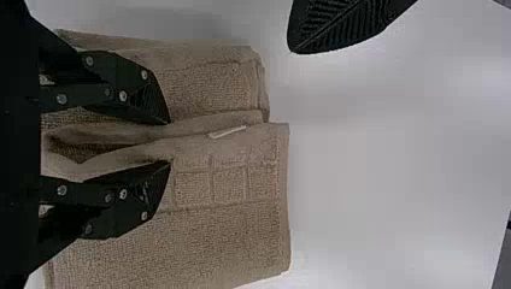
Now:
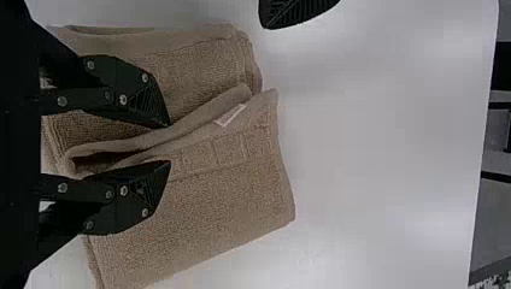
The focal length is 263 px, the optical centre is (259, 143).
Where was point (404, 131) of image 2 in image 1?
[423, 175]
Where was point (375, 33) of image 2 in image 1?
[404, 63]
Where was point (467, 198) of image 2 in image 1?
[486, 256]
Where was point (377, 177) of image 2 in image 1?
[386, 222]
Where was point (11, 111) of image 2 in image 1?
on the gripper
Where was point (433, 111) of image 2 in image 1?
[459, 156]
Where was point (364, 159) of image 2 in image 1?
[374, 200]
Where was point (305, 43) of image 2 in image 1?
[324, 66]
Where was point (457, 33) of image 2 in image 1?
[498, 72]
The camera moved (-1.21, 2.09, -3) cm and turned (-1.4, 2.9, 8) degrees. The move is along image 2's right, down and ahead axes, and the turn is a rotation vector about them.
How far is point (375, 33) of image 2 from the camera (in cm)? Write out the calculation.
Same point in image 1: (404, 63)
Lens distortion: small
With the camera's turn undone = (404, 63) rotated by (1.4, -2.9, -8) degrees = (376, 40)
Shift in y = 40 − 33 = 7 px, too small to triangulate
Depth by eye ≈ 34.3 cm
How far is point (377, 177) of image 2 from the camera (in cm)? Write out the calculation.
Same point in image 1: (386, 222)
Lens distortion: small
With the camera's turn undone = (386, 222) rotated by (1.4, -2.9, -8) degrees = (378, 196)
Shift in y = 196 − 177 = 19 px
Pixels from centre = 196 − 143 = 53 px
Depth = (focal length × move down − pixels from centre × move ahead) / shift = (263 × 2.09 − 53 × (-3)) / 19 = (549.67 − (-159)) / 19 = 708.67 / 19 = 37.3 cm
